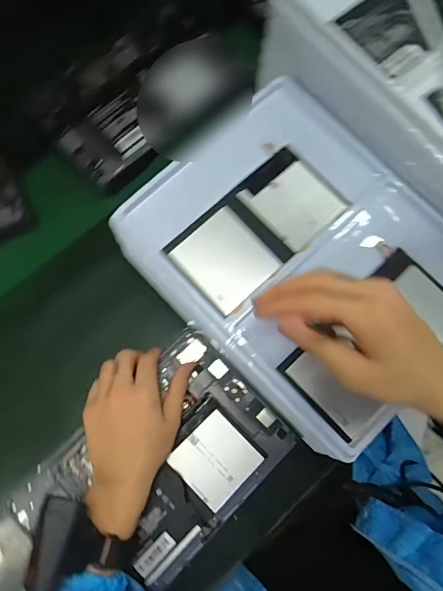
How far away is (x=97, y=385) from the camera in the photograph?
41.9cm

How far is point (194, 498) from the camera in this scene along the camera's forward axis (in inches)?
16.30

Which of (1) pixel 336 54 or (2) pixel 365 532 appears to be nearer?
(2) pixel 365 532

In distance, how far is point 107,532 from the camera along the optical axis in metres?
0.352

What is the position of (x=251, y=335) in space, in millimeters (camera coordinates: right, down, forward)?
(27, 38, 382)

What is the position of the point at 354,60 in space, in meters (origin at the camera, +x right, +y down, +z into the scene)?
(0.125, -0.221, 0.406)

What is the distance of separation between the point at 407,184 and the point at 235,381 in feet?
0.881

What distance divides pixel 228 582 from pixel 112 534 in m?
0.147

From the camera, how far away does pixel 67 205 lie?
0.513m

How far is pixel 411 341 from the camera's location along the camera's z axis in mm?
268

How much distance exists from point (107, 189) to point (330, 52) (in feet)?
0.928

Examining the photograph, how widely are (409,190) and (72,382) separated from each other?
1.491 feet

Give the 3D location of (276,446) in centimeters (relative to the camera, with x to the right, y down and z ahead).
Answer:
(5.8, 15.9, 43.1)

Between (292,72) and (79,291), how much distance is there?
0.357 m

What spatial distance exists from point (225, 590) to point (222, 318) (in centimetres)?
27.6

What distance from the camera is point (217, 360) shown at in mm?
455

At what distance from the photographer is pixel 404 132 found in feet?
1.334

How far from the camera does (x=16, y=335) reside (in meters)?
0.518

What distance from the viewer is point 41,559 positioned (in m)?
0.314

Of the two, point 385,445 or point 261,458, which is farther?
point 385,445

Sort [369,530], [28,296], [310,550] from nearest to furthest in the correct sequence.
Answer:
[369,530]
[310,550]
[28,296]

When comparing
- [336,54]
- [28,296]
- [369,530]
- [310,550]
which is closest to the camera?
[369,530]

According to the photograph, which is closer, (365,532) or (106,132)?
(365,532)
